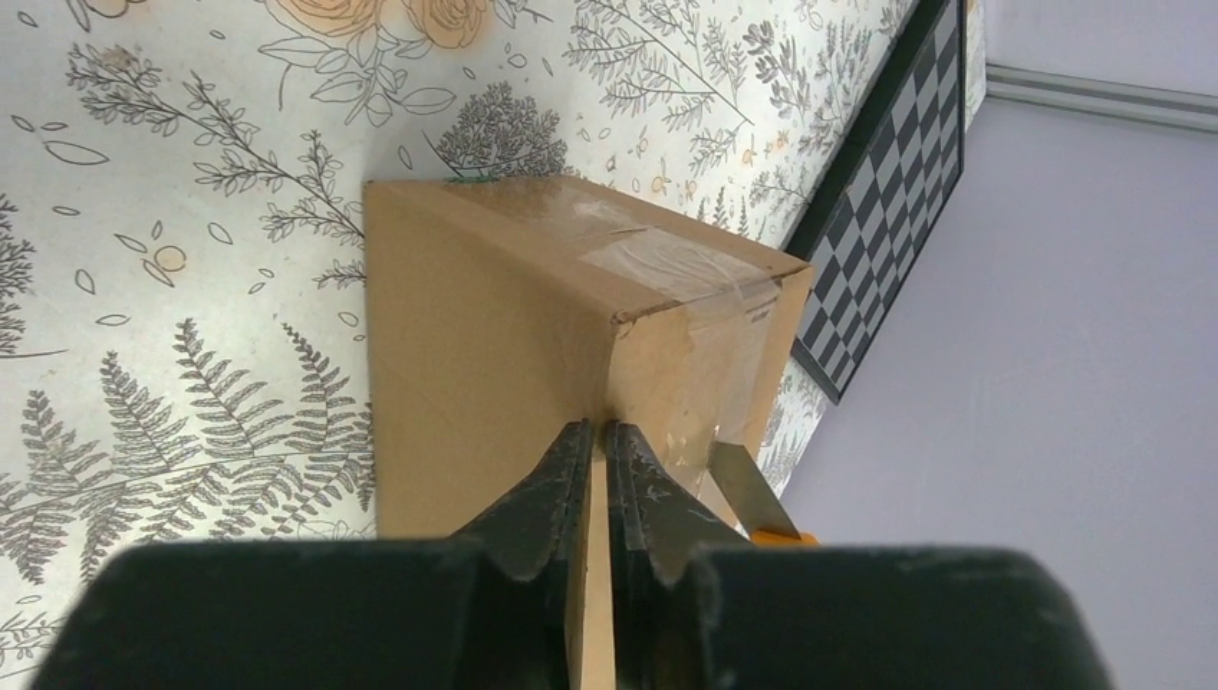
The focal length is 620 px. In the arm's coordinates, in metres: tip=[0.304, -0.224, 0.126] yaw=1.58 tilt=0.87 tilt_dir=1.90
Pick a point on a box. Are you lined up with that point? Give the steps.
Box: at (569, 305)
Going straight down, the gripper lands at: (497, 363)
Offset right in the picture: about 0.002 m
Offset up in the picture: about 0.029 m
Picture right, in the arm's axes = (cos(yaw), sin(yaw)) = (cos(1.58), sin(1.58)) = (-0.009, 1.000)
Picture up, in the arm's axes = (-sin(yaw), cos(yaw)) = (-1.000, -0.009)
Move = offset right * picture right + offset up * picture up = 0.002 * (-0.009, 1.000) + 0.029 * (-1.000, -0.009) = (-0.029, 0.002) m
New position = tip + move = (0.304, -0.224) + (-0.029, 0.002) = (0.275, -0.222) m
Length of the move = sqrt((-0.029)^2 + 0.002^2) = 0.029 m
Lined up (within 0.02 m)? 0.029 >= 0.02, so no
